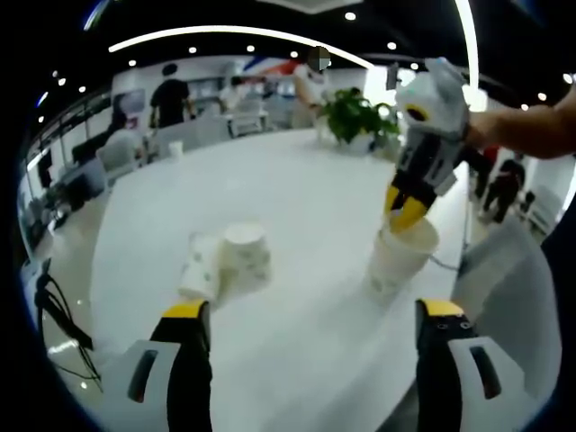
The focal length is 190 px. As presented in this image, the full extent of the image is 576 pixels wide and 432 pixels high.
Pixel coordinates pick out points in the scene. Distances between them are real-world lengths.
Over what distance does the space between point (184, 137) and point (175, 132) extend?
0.194 feet

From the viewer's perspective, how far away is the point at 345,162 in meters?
0.739

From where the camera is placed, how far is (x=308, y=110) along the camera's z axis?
1416mm

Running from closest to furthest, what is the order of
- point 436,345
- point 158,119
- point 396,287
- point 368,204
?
point 436,345 → point 396,287 → point 368,204 → point 158,119

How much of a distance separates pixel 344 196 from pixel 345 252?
206 mm

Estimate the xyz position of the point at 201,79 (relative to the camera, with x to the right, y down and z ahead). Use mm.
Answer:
(-2615, -3458, 3171)

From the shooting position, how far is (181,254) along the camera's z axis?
0.286 m

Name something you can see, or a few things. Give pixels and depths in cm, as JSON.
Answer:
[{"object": "upright paper cup", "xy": [400, 256], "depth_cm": 18.9}, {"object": "potted plant", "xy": [355, 117], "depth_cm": 72.2}, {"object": "long white table", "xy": [297, 342], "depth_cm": 19.3}]

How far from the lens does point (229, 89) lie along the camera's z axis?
11.906ft

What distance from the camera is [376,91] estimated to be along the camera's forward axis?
4.599m

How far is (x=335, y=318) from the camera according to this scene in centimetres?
22.3

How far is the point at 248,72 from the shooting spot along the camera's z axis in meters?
3.796

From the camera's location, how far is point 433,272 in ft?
0.943

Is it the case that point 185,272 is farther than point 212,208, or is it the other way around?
point 212,208

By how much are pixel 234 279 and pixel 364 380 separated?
22.2 cm

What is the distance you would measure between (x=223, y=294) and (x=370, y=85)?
6487 mm

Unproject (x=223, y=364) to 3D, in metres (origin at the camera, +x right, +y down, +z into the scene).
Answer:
(-0.096, 0.162, 0.157)

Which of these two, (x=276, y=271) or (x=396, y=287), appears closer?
(x=396, y=287)
